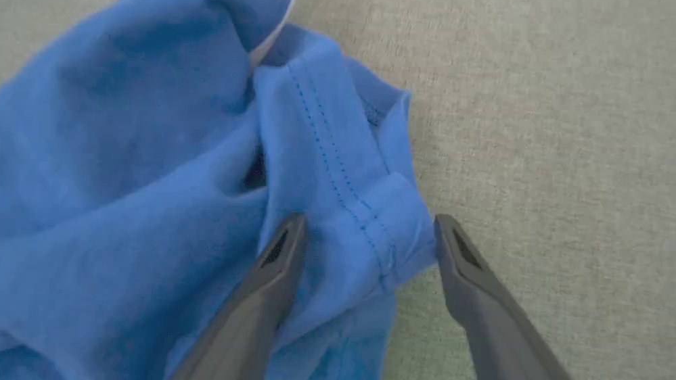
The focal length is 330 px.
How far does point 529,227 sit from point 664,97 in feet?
0.358

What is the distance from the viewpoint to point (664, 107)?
0.488 feet

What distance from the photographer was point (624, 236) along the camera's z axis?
13.0 cm

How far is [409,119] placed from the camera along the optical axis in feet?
0.507

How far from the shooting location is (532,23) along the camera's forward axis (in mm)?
171

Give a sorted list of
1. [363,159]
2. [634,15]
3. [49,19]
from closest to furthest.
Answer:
[363,159] < [634,15] < [49,19]

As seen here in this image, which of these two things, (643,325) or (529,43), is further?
(529,43)

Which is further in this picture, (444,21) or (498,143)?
(444,21)

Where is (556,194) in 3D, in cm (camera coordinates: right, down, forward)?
(9.6, 0.2, 13.8)

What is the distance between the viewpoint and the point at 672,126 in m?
0.145

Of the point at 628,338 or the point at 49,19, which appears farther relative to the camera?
the point at 49,19

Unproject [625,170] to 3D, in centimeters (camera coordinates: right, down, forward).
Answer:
(13.2, -0.9, 13.9)

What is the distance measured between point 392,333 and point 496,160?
0.087 metres

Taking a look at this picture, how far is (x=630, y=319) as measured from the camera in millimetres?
121

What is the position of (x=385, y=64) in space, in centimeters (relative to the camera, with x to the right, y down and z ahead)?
(2.4, -6.4, 16.7)

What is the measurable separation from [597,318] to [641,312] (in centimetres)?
1.9

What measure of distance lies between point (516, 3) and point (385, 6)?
3.00 inches

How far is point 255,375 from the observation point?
0.070m

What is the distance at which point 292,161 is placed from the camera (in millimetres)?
108

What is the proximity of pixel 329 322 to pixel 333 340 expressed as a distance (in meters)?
0.010

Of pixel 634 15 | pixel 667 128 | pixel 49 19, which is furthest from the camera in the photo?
pixel 49 19

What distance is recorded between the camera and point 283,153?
0.107 metres

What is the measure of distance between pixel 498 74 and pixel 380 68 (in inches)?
2.37
